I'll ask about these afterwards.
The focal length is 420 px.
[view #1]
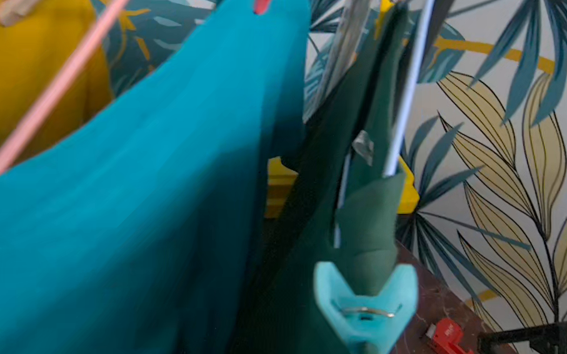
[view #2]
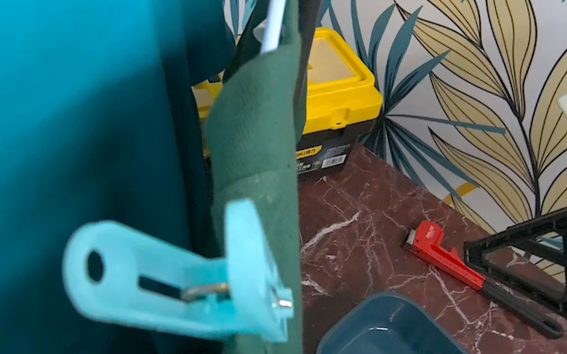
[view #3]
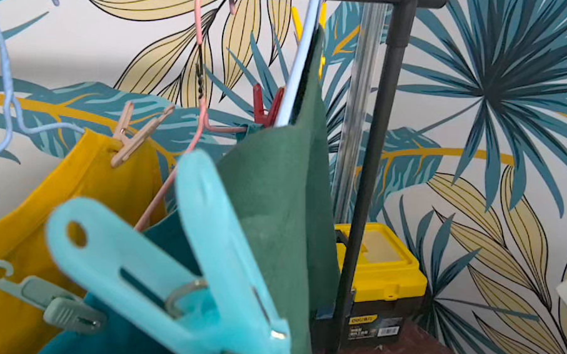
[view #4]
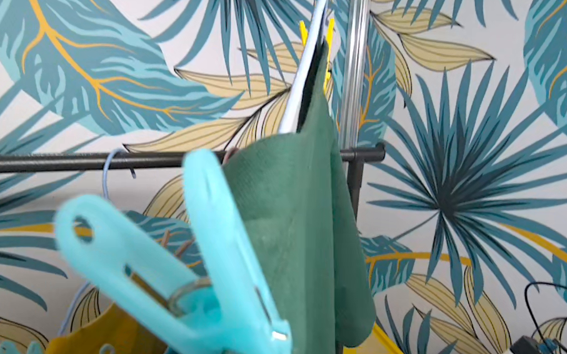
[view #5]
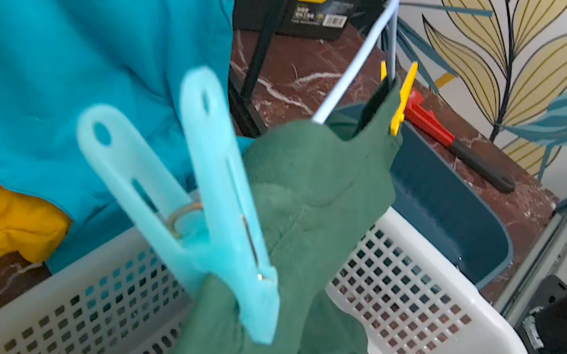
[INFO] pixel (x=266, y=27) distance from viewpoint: 482 millimetres.
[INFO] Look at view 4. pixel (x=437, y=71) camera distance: 909 millimetres.
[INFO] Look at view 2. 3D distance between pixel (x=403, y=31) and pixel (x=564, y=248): 484 millimetres.
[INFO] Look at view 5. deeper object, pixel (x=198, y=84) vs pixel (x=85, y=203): Pixel (x=85, y=203).
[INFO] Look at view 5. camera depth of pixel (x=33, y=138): 320 millimetres.
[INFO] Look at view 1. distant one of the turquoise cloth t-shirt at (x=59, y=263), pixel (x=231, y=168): Pixel (x=231, y=168).
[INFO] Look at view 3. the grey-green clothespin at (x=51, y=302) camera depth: 217 millimetres.
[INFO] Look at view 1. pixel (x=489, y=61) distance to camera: 673 millimetres.
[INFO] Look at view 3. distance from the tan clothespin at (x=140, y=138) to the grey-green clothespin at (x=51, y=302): 197 millimetres.
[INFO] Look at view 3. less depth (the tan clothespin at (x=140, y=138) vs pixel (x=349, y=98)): The tan clothespin at (x=140, y=138).
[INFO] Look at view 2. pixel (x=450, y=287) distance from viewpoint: 635 millimetres.
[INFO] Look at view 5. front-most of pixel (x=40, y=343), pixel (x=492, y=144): Pixel (x=40, y=343).
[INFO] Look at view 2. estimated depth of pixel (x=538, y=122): 621 millimetres.
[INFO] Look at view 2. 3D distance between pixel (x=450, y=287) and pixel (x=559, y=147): 230 millimetres.
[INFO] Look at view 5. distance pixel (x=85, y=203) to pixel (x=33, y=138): 70 millimetres.
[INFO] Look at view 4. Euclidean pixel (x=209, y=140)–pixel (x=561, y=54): 618 millimetres.
